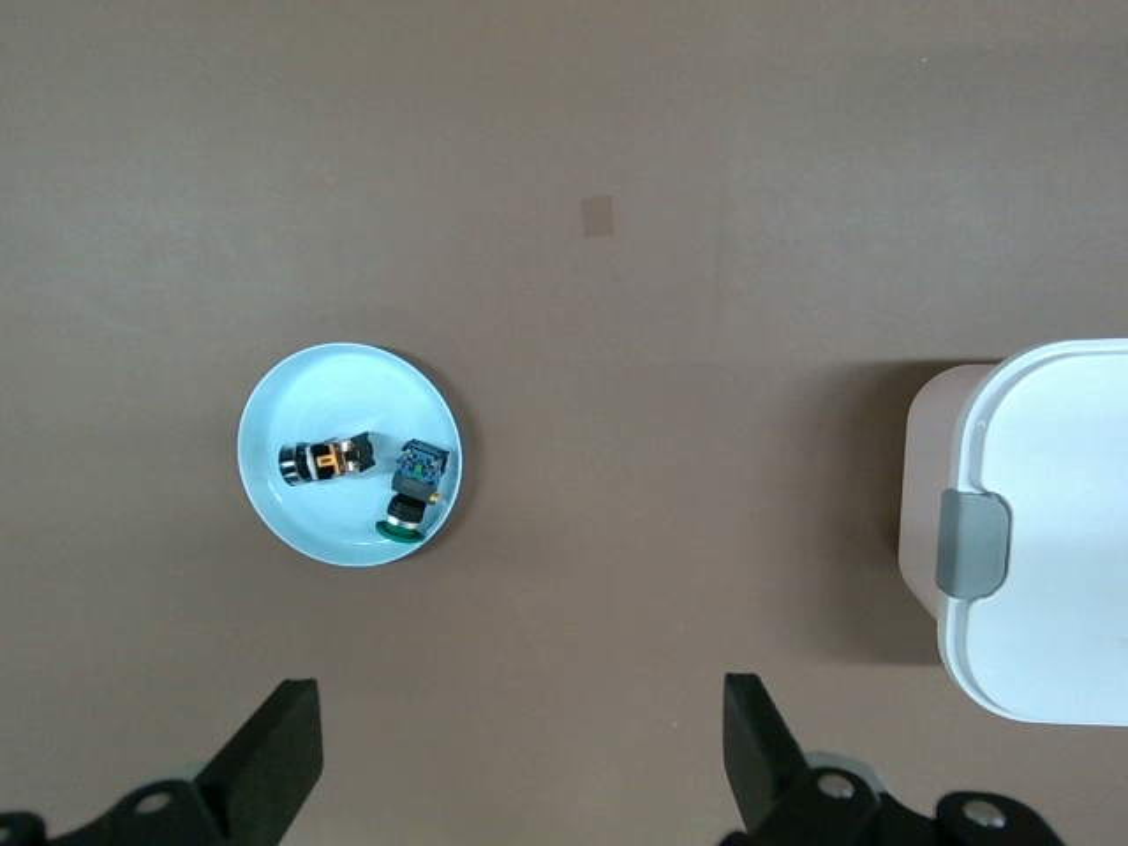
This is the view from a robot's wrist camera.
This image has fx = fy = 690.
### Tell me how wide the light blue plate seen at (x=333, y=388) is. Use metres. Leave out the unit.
0.186

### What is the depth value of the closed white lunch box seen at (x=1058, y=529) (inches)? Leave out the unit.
15.8

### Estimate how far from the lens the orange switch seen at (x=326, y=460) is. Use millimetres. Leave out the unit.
531

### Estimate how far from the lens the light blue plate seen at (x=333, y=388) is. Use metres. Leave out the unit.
0.557

